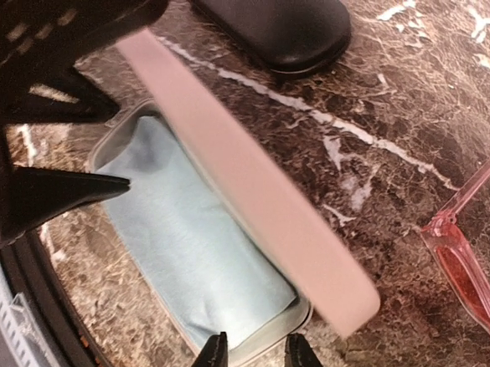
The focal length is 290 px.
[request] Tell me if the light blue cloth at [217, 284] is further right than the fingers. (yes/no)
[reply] No
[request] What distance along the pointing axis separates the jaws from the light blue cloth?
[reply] Approx. 2.2 in
